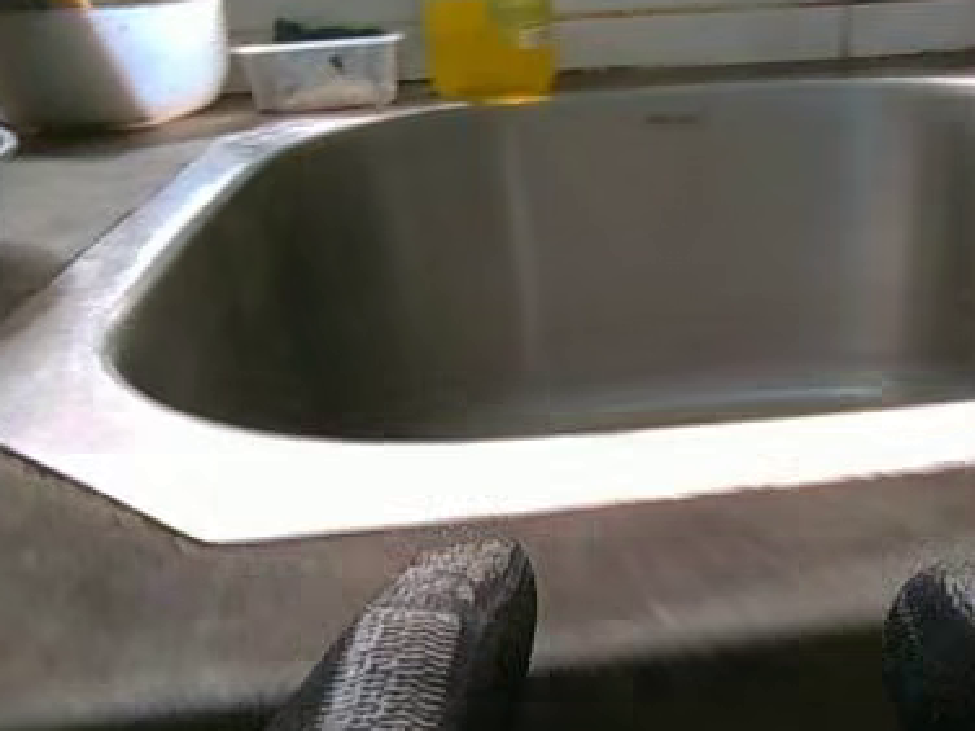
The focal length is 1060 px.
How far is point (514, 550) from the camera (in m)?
0.105
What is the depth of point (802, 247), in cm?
61.3
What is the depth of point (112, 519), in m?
0.151
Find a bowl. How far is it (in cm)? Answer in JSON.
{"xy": [141, 66], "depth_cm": 48.4}
